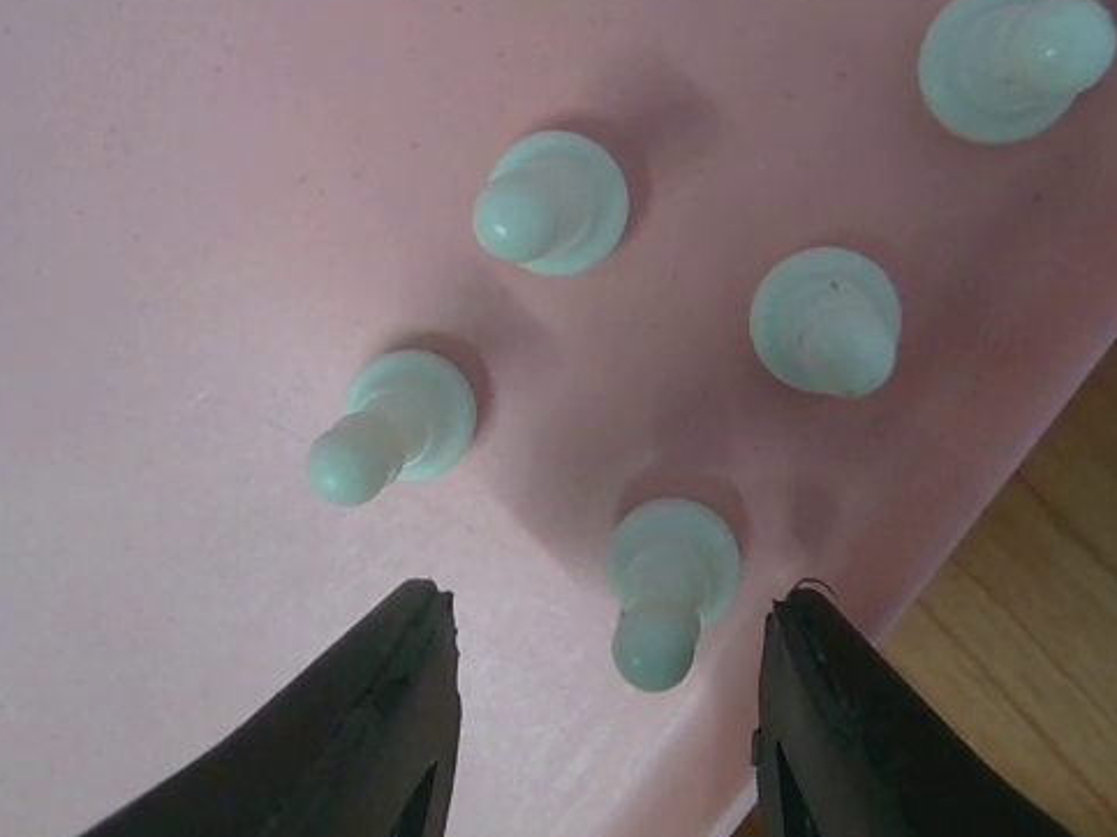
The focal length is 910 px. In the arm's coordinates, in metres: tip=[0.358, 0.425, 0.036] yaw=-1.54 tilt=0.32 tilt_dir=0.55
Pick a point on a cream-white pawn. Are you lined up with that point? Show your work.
Cream-white pawn: at (676, 553)
Spot straight below the gripper: (616, 636)
Gap right in the image ≈ 0.005 m
Gap up in the image ≈ 0.006 m
Image right, in the arm's axes = (cos(yaw), sin(yaw)) = (cos(-1.54), sin(-1.54)) = (0.031, -1.000)
Image up, in the arm's axes = (-sin(yaw), cos(yaw)) = (1.000, 0.031)
Move = gap right · image right + gap up · image up = 0.005 · (0.031, -1.000) + 0.006 · (1.000, 0.031) = (0.006, -0.005) m
New position = tip + move = (0.358, 0.425) + (0.006, -0.005) = (0.364, 0.420) m
Distance to move = √(0.006² + (-0.005)²) = 0.008 m
Lined up (within 0.02 m)? 0.008 < 0.02, so yes
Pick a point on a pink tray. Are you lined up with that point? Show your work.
Pink tray: at (218, 28)
Spot straight below the gripper: (616, 636)
Gap right in the image ≈ -0.050 m
Gap up in the image ≈ 0.066 m
Image right, in the arm's axes = (cos(yaw), sin(yaw)) = (cos(-1.54), sin(-1.54)) = (0.031, -1.000)
Image up, in the arm's axes = (-sin(yaw), cos(yaw)) = (1.000, 0.031)
Move = gap right · image right + gap up · image up = -0.050 · (0.031, -1.000) + 0.066 · (1.000, 0.031) = (0.064, 0.052) m
New position = tip + move = (0.358, 0.425) + (0.064, 0.052) = (0.422, 0.477) m
Distance to move = √(0.064² + 0.052²) = 0.082 m
Lined up (within 0.02 m)? 0.082 ≥ 0.02, so no
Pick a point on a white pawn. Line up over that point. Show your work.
White pawn: at (1014, 49)
Spot straight below the gripper: (616, 636)
Gap right in the image ≈ 0.035 m
Gap up in the image ≈ 0.059 m
Image right, in the arm's axes = (cos(yaw), sin(yaw)) = (cos(-1.54), sin(-1.54)) = (0.031, -1.000)
Image up, in the arm's axes = (-sin(yaw), cos(yaw)) = (1.000, 0.031)
Move = gap right · image right + gap up · image up = 0.035 · (0.031, -1.000) + 0.059 · (1.000, 0.031) = (0.060, -0.033) m
New position = tip + move = (0.358, 0.425) + (0.060, -0.033) = (0.418, 0.392) m
Distance to move = √(0.060² + (-0.033)²) = 0.068 m
Lined up to begin with (within 0.02 m)? 0.068 ≥ 0.02, so no
